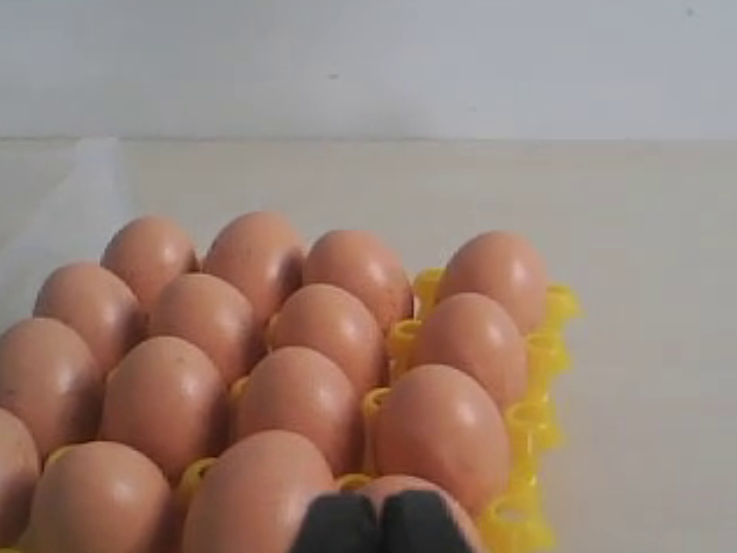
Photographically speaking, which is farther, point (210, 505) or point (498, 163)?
point (498, 163)

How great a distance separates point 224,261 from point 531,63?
0.30 metres

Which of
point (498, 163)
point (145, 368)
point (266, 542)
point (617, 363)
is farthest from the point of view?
point (498, 163)

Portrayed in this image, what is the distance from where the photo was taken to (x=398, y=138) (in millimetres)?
718

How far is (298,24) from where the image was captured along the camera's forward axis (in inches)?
26.98

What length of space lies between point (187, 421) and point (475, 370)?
99 mm

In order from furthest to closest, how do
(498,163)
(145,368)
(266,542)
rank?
1. (498,163)
2. (145,368)
3. (266,542)

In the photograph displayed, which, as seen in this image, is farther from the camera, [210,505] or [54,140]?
[54,140]

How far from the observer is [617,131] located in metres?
0.70

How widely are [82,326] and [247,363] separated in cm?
6.3

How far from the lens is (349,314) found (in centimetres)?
41.3

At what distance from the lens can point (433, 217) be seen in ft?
2.04

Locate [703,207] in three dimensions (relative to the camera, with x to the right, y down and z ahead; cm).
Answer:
(18.0, -3.7, 61.8)

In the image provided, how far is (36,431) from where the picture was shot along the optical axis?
0.39m

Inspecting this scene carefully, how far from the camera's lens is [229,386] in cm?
41.5

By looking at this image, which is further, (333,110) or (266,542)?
(333,110)

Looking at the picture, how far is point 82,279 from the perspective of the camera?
43.5cm

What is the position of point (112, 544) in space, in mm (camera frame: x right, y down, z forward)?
(-74, 78, 332)

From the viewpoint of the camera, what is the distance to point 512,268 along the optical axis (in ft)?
1.45

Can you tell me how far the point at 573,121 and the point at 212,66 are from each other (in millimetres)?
224

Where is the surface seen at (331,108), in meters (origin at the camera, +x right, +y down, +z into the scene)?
(-0.023, -0.105, 0.713)

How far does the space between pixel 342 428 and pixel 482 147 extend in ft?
1.20

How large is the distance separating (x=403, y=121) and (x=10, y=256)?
12.49 inches
